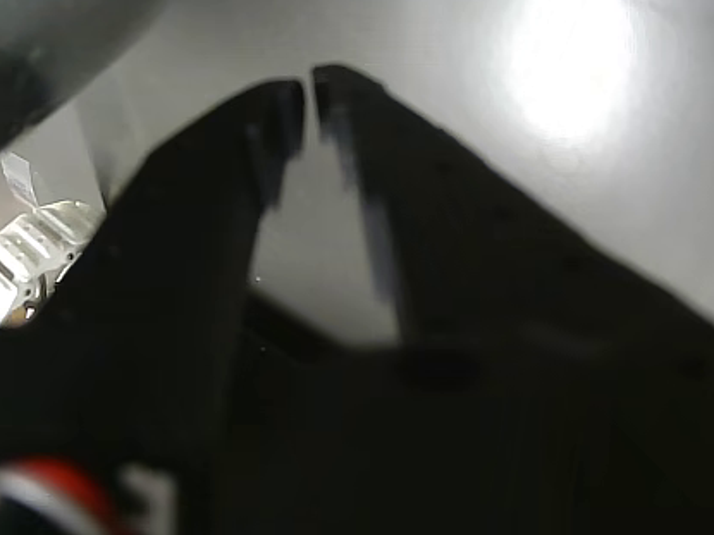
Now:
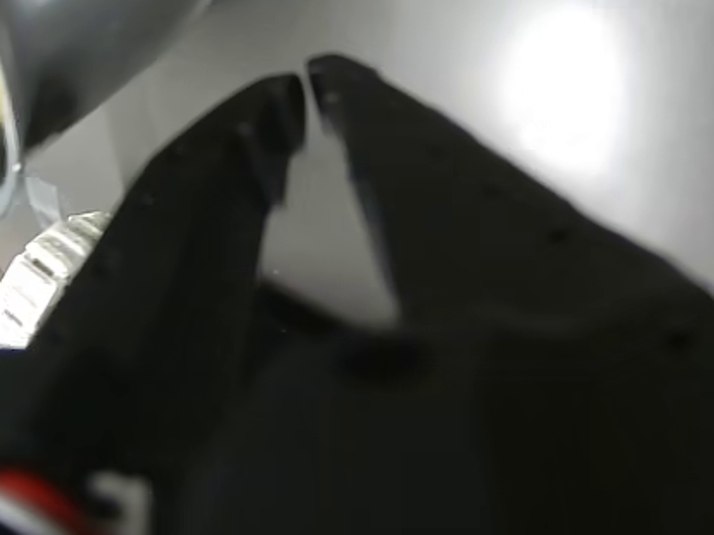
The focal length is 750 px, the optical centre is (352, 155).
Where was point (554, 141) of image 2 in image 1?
[586, 180]
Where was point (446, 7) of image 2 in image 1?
[462, 12]
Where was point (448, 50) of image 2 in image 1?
[462, 63]
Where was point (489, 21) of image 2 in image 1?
[516, 34]
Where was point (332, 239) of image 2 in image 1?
[322, 250]
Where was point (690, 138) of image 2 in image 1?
out of view
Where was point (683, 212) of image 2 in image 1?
out of view
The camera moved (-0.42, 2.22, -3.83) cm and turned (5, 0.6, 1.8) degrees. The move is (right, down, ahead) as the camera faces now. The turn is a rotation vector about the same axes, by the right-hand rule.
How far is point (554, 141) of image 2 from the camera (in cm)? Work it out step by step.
Match in image 1: (586, 180)
Lens distortion: too large to triangulate
Estimated depth: about 20.2 cm
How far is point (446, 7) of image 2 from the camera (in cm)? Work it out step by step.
Match in image 1: (462, 12)
Lens distortion: small
Corrected for the turn = (462, 12) rotated by (-5, -0.6, -1.8) degrees = (449, 76)
Parallax in y = 76 - 7 = 69 px
Pixels from centre = 76 - 155 = -79 px
Depth = (focal length * move down - pixels from centre * move ahead) / parallax = (750 * 2.22 - (-79) * (-3.83)) / 69 = (1665 - 302.57) / 69 = 1362.43 / 69 = 19.7 cm
